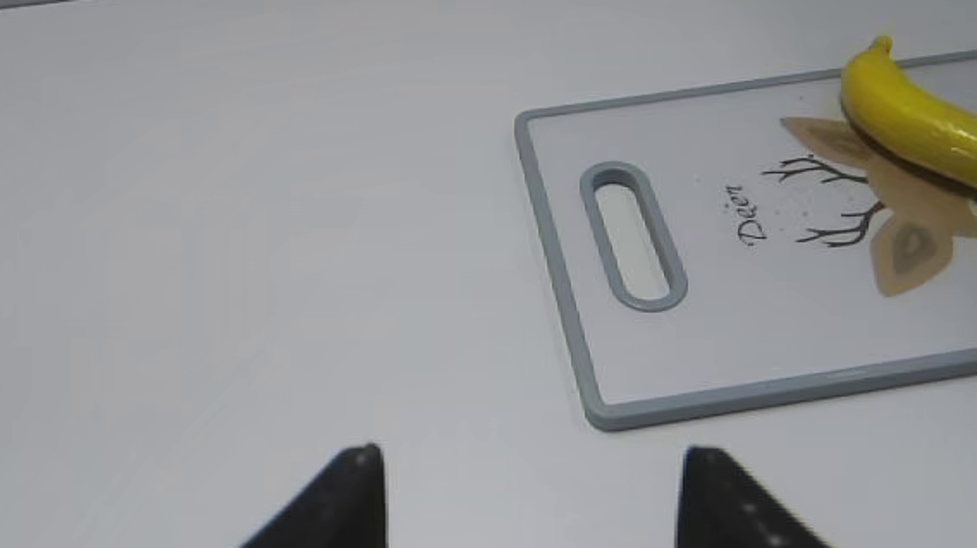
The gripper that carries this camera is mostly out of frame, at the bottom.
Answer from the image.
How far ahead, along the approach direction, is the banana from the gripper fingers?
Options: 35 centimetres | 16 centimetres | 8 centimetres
35 centimetres
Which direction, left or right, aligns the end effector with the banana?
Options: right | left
right
